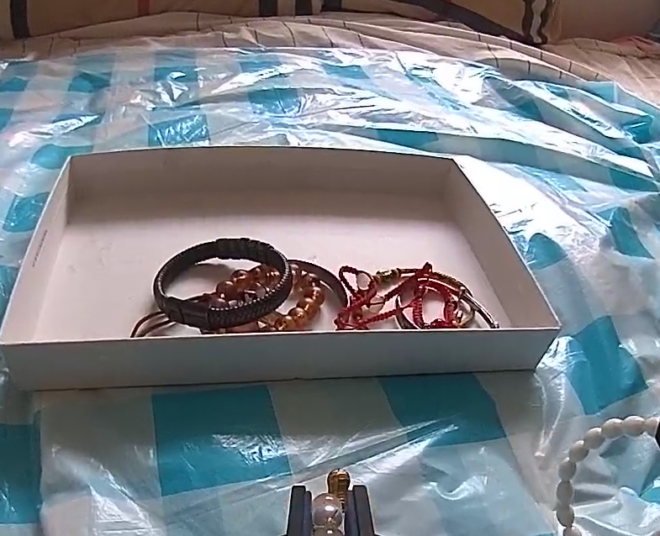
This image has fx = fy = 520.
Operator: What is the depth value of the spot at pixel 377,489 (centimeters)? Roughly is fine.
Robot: 21 centimeters
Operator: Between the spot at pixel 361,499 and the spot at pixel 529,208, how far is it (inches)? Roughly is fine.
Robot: 13 inches
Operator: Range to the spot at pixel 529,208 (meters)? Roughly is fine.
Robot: 0.39 meters
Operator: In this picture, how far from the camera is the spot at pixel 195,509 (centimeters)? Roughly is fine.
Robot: 19 centimeters
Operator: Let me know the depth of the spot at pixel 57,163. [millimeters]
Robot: 421 millimeters
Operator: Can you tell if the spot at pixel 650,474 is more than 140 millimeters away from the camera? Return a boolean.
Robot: True
